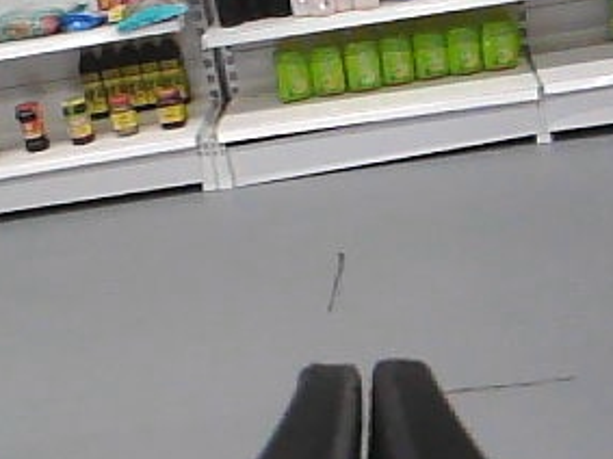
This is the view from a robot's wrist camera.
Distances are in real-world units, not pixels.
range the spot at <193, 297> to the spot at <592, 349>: 0.89 m
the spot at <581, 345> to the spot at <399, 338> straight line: 0.34 m
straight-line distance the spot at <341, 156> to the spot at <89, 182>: 0.69 m
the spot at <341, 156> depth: 2.88 m
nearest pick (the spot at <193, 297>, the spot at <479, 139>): the spot at <193, 297>
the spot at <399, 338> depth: 2.01 m
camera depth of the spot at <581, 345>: 1.88 m
